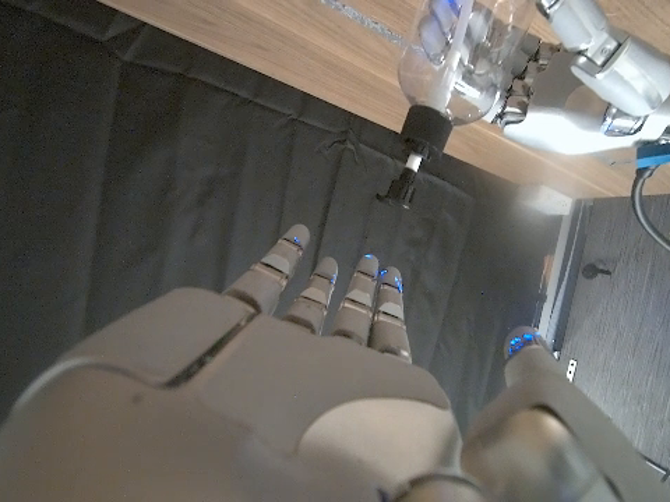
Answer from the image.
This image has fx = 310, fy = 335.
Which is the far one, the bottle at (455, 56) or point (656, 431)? point (656, 431)
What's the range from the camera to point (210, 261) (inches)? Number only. 24.7
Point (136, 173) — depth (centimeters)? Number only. 57.6
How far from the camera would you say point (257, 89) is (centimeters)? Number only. 61.3
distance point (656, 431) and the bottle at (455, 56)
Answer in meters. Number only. 1.818
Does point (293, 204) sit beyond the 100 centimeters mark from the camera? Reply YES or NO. NO.
